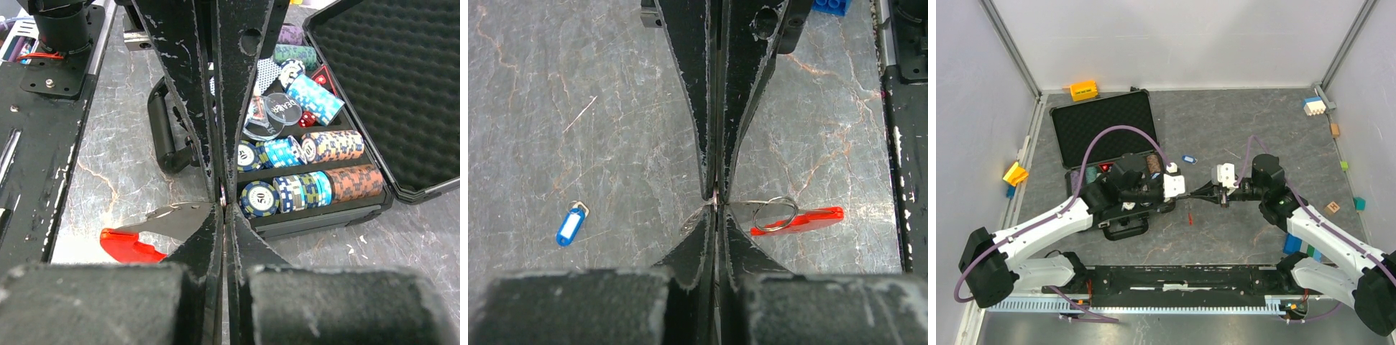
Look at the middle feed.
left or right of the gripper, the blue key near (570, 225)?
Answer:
left
